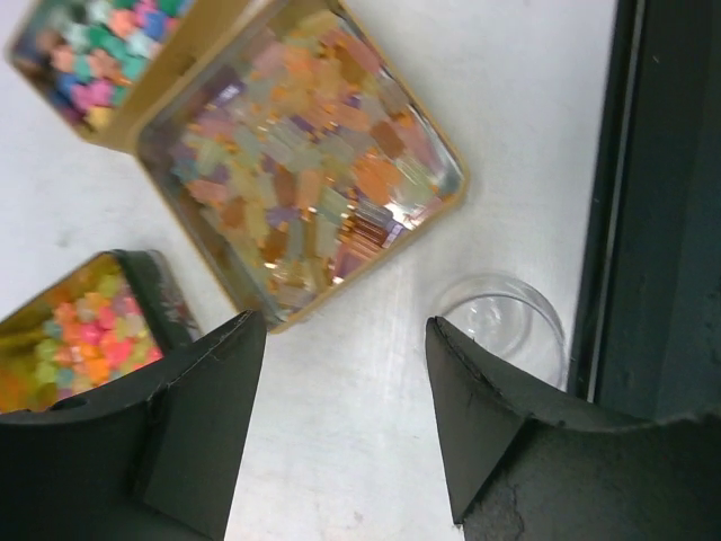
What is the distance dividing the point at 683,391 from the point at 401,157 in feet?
0.811

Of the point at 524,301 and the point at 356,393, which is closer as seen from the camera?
the point at 524,301

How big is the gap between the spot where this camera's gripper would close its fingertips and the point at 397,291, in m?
0.188

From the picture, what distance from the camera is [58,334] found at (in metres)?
0.401

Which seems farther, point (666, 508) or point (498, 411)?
point (498, 411)

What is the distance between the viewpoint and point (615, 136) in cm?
29.6

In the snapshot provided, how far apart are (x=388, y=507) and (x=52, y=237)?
0.382 m

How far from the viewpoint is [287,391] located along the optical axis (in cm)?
35.9

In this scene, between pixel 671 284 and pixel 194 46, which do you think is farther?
pixel 194 46

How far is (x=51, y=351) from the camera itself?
1.326 ft

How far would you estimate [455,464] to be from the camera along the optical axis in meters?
0.105

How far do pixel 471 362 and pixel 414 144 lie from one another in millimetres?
242

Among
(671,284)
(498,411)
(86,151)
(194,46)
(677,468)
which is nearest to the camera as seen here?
(677,468)

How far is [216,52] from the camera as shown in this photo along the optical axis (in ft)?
0.993

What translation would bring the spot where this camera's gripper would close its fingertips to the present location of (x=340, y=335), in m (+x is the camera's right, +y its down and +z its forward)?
(-0.009, 0.030, 0.197)

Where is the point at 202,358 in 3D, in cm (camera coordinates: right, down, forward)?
(-3.6, 1.9, 10.1)

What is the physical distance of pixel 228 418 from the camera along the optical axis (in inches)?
4.49

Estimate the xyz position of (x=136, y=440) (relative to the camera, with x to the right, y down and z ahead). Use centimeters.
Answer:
(-3.5, 2.6, 6.9)

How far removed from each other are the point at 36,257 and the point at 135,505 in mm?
439

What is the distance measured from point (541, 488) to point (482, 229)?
0.275m

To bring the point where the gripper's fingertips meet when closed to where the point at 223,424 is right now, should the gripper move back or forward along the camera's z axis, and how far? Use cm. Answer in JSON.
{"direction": "back", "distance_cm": 3.9}

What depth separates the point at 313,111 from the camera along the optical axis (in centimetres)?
32.7

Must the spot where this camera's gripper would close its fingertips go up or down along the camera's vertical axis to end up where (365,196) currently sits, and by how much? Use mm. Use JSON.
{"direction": "up", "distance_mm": 75}

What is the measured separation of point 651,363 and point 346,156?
255 millimetres

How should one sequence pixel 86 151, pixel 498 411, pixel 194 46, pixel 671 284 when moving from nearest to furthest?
1. pixel 498 411
2. pixel 671 284
3. pixel 194 46
4. pixel 86 151

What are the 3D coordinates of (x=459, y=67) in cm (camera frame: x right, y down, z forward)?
(7.2, -15.0, 31.6)

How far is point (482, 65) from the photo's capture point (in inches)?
12.30
